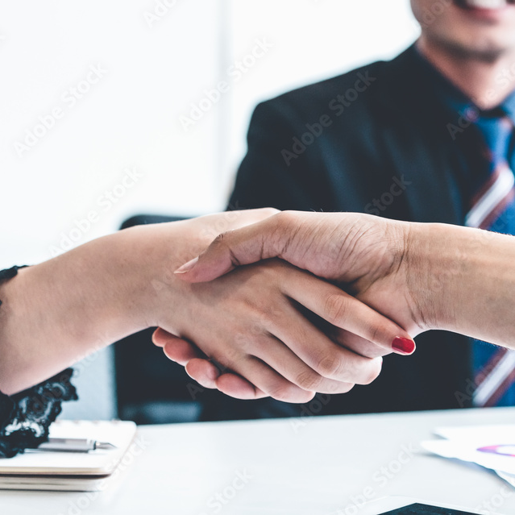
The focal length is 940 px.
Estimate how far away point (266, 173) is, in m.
1.068
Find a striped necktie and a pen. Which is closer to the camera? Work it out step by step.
Striped necktie: at (495, 219), depth ≈ 103.7 cm
Pen: at (44, 446), depth ≈ 57.8 cm
Comparison: 57.8 < 103.7
Closer to the camera: pen
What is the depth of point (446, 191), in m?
1.023
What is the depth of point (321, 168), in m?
1.050
